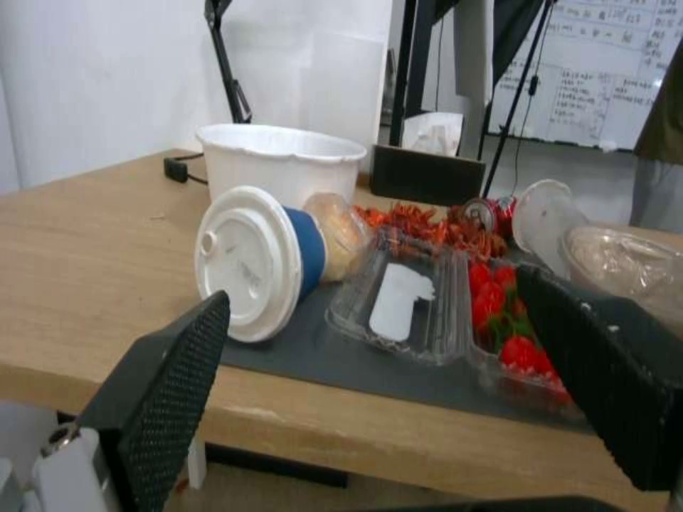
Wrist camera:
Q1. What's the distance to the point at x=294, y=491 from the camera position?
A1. 1034 millimetres

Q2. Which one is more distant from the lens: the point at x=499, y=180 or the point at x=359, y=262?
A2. The point at x=499, y=180

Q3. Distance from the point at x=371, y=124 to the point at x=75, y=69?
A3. 698 millimetres

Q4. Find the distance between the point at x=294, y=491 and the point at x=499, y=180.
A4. 2451 millimetres

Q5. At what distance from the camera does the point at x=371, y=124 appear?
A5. 748 millimetres

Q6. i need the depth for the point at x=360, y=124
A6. 751 millimetres

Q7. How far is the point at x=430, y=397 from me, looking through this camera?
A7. 238 millimetres

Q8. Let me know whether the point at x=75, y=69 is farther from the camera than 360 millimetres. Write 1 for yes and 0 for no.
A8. 1

